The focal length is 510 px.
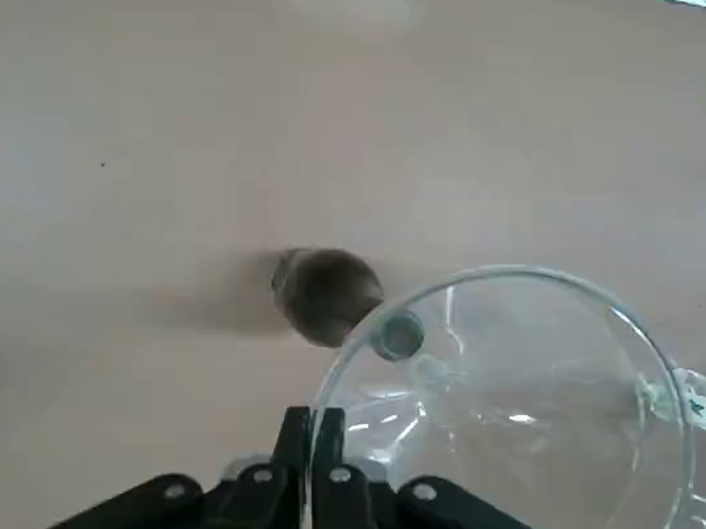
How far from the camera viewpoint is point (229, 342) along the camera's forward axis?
54.1cm

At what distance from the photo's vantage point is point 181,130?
521 millimetres

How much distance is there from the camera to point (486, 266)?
1.988ft

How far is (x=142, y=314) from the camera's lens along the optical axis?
0.519 m

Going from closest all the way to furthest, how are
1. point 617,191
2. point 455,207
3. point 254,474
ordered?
1. point 254,474
2. point 455,207
3. point 617,191

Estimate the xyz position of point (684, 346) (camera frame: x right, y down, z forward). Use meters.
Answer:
(0.445, 0.110, 0.683)

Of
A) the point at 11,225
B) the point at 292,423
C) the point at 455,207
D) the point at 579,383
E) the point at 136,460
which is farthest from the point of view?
the point at 455,207

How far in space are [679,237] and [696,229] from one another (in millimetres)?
29

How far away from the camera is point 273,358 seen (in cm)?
55.3

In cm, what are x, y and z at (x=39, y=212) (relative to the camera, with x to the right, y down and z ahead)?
(-30.8, -5.1, 49.2)

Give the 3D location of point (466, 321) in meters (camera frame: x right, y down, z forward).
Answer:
(0.036, 0.018, 0.164)

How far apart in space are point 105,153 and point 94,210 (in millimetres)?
58

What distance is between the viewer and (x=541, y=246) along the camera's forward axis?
0.626 metres

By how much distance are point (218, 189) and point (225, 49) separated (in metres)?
0.146

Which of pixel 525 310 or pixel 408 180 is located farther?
pixel 408 180

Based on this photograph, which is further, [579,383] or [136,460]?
[136,460]

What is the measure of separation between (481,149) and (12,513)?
24.95 inches

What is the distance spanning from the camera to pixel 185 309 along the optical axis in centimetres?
52.9

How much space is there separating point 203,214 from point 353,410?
0.421 meters

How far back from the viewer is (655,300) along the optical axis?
2.197 ft

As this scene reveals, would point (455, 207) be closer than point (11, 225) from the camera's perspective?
No

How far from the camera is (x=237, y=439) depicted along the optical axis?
54.6 cm

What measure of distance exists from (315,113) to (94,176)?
235 millimetres
